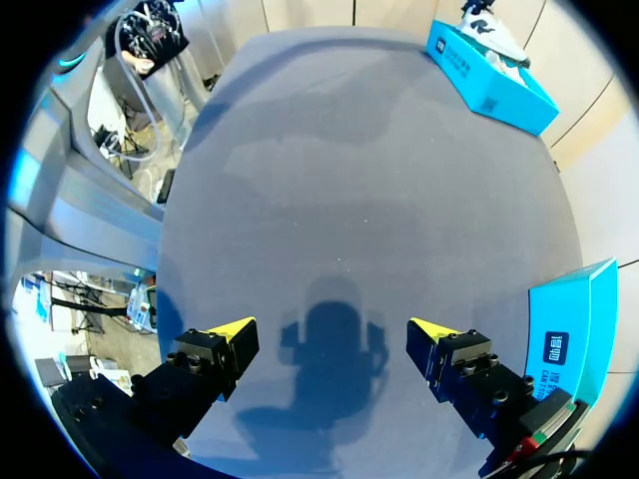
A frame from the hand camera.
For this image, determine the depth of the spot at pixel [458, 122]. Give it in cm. 33.0
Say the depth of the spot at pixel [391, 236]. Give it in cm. 27.3
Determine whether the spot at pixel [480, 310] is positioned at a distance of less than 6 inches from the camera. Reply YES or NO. NO.
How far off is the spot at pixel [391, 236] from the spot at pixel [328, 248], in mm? 85
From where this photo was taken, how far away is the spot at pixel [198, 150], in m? 0.320
